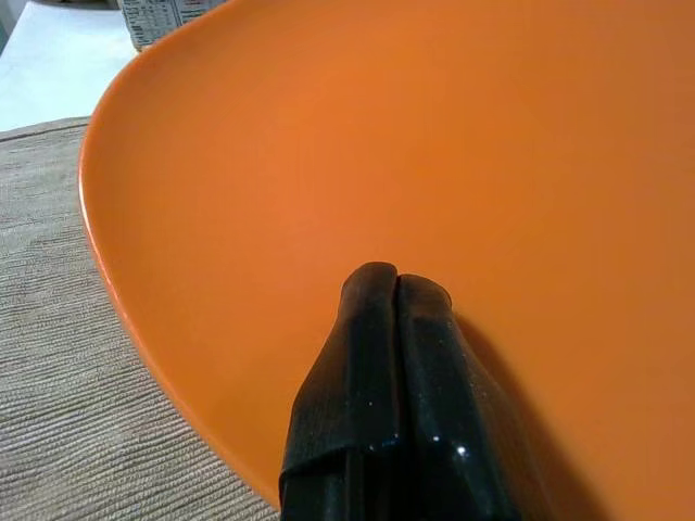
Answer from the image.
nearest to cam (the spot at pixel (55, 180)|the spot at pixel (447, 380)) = The spot at pixel (447, 380)
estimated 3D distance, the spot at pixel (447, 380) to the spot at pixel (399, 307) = 0.8 inches
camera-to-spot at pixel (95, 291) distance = 4.5 inches
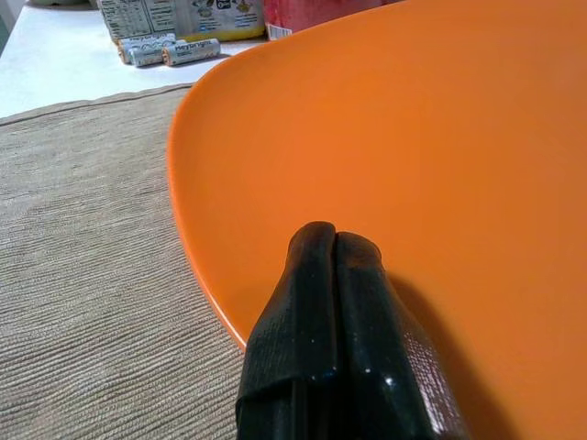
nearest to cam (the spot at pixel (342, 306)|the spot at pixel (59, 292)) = The spot at pixel (342, 306)
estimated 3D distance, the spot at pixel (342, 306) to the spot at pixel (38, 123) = 8.1 inches
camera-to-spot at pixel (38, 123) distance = 7.7 inches
